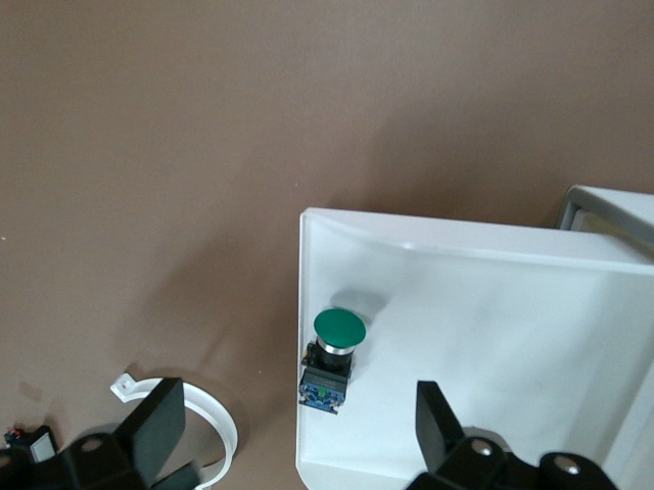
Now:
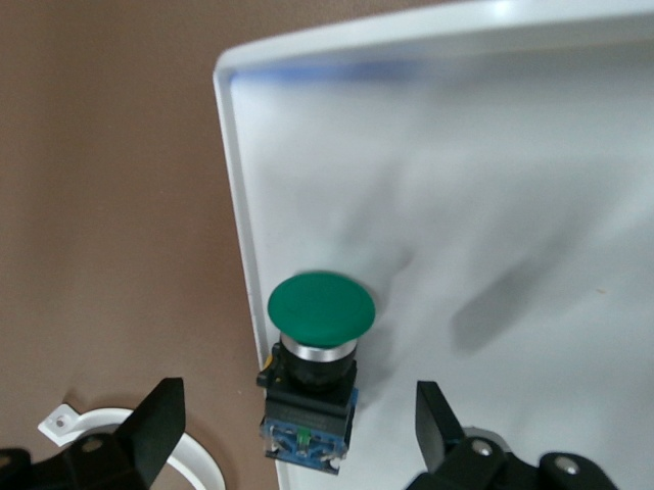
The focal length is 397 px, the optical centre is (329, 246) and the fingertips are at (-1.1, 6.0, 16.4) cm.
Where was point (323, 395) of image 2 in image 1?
[336, 371]
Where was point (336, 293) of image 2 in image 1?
[348, 321]
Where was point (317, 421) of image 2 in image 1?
[331, 384]
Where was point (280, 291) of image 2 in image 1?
[320, 317]
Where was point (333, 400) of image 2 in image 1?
[341, 374]
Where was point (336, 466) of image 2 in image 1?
[337, 409]
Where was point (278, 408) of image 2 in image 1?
[311, 377]
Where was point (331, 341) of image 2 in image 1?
[343, 345]
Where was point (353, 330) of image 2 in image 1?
[355, 340]
